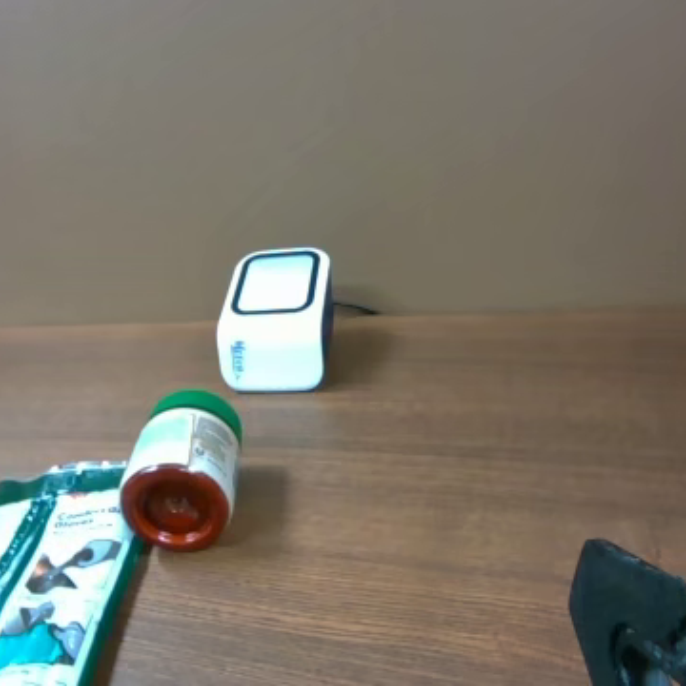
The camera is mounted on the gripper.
The actual length of the bottle is close to 3.9 inches.
Width-wise, the bottle comes in at 2.4 inches.
The green packet appears at a camera distance of 14.2 inches.
